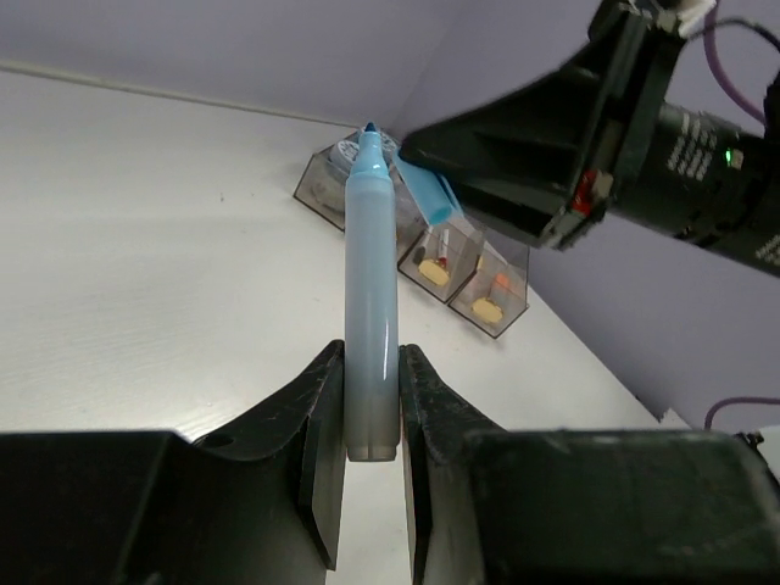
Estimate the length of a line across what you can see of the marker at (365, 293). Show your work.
Real size ≈ 1.4 cm
Opposite edges: (345, 293), (396, 293)
Apparent size = 396 − 345 = 51 px
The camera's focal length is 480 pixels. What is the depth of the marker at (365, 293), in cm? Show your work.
Distance = focal length × real size / apparent size = 480 × 1.4 / 51 = 13.2 cm
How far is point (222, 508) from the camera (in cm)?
3.9
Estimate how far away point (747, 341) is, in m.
0.67
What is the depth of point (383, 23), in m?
0.77
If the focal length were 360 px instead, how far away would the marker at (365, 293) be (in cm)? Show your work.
Distance = focal length × real size / apparent size = 360 × 1.4 / 51 = 9.9 cm
